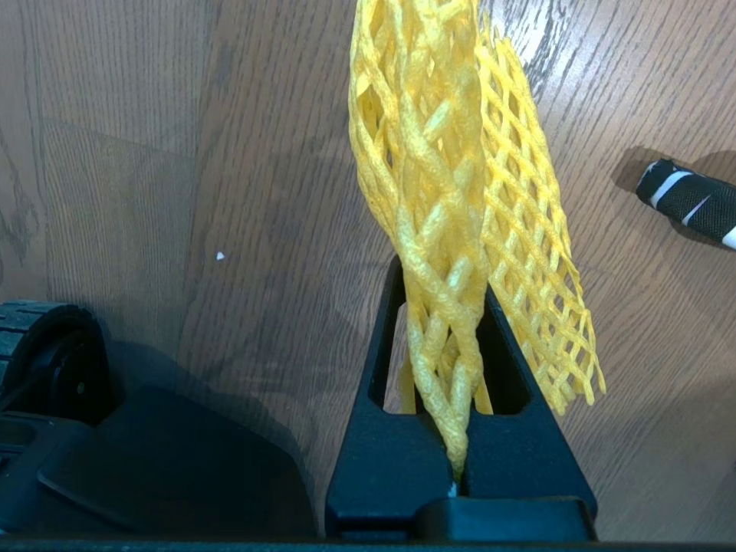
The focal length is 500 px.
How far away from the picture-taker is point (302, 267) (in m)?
0.453

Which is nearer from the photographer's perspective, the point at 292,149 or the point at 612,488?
the point at 292,149

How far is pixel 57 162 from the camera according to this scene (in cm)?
43.1

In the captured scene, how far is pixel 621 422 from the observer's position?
0.499 m

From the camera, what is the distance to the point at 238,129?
402 mm

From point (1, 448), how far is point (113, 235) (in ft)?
0.645

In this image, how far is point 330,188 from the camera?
0.416m

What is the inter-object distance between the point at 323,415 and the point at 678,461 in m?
0.391

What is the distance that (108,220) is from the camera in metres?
0.451

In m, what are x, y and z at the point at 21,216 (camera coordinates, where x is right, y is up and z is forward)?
(-0.315, 0.054, 0.458)

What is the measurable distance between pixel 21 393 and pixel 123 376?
5.23 inches

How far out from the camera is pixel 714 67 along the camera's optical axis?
1.135ft

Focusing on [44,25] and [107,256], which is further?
[107,256]

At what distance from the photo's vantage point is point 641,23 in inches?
13.33

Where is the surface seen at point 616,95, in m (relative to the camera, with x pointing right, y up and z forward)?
(0.188, 0.137, 0.361)

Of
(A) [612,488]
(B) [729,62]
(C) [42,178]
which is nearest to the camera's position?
(B) [729,62]

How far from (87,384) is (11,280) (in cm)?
12.5
